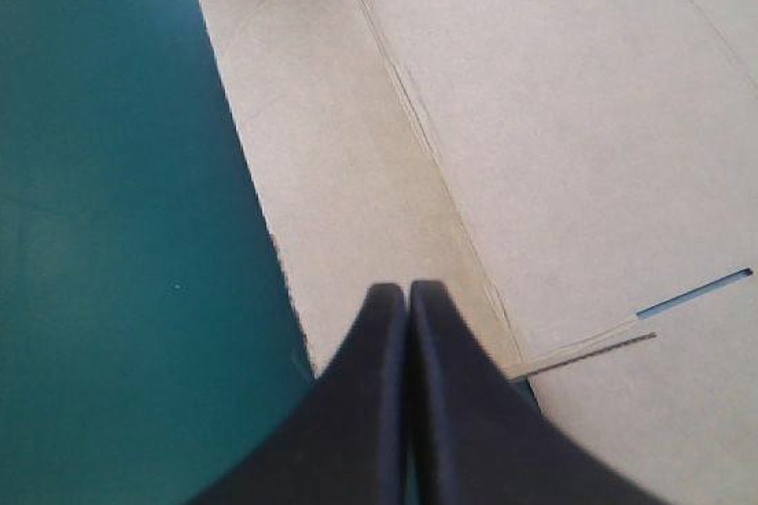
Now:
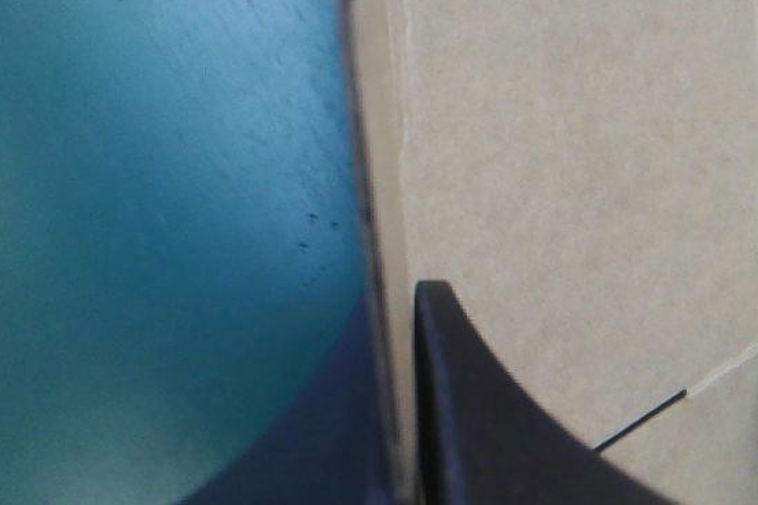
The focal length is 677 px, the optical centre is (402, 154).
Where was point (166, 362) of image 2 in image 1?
[186, 131]
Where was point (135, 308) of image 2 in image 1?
[173, 91]
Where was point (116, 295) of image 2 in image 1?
[162, 81]
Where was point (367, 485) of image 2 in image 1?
on the gripper
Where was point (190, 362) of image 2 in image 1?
[202, 133]
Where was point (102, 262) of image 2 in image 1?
[159, 58]
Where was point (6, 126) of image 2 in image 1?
out of view
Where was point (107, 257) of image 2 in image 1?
[164, 55]
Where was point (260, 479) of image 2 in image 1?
on the gripper
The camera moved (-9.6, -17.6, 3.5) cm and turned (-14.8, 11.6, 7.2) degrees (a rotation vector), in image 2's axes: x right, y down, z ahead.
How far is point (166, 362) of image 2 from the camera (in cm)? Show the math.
In image 1: (186, 131)
Lens distortion: small
Without the rotation = (186, 131) rotated by (14.8, -11.6, -7.2) degrees = (-4, -20)
Disparity in y = -20 - 362 = -382 px
Pixels from centre = -20 - 154 = -174 px
Depth = (focal length * move down - pixels from centre * move ahead) / disparity = (677 * (-17.6) - (-174) * 3.5) / (-382) = (-11915.2 - (-609)) / (-382) = -11306.2 / (-382) = 29.6 cm
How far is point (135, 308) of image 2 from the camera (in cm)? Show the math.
In image 1: (173, 91)
Lens distortion: small
Without the rotation = (173, 91) rotated by (14.8, -11.6, -7.2) degrees = (-33, -66)
Disparity in y = -66 - 308 = -374 px
Pixels from centre = -66 - 154 = -220 px
Depth = (focal length * move down - pixels from centre * move ahead) / disparity = (677 * (-17.6) - (-220) * 3.5) / (-374) = (-11915.2 - (-770)) / (-374) = -11145.2 / (-374) = 29.8 cm
